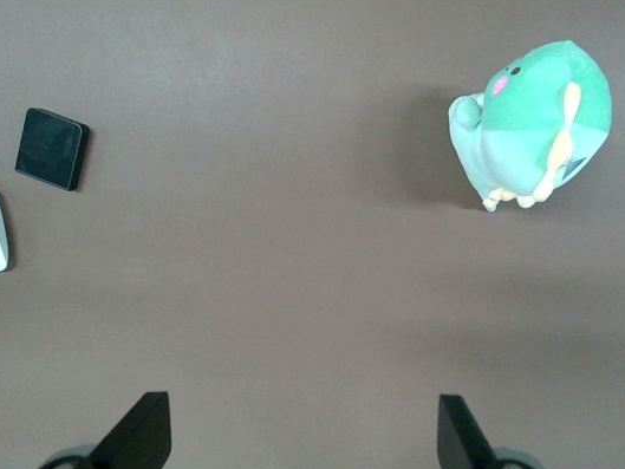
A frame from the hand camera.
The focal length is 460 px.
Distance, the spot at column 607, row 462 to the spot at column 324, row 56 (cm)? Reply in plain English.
As the crow flies, the spot at column 607, row 462 to the spot at column 324, row 56 is 63.7 centimetres.

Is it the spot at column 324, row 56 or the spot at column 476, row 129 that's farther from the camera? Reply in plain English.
Of the spot at column 324, row 56 and the spot at column 476, row 129, the camera is farther from the spot at column 324, row 56.

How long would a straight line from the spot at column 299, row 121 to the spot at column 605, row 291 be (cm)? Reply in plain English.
The direct distance between the spot at column 299, row 121 and the spot at column 605, row 291 works out to 42.9 centimetres.

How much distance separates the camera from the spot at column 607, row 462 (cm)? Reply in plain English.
The camera is separated from the spot at column 607, row 462 by 57.7 centimetres.

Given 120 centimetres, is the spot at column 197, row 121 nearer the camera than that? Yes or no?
yes

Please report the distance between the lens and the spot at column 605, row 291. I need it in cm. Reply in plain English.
Along the camera's viewing axis, the spot at column 605, row 291 is 54.0 centimetres out.

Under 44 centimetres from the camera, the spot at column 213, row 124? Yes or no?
no

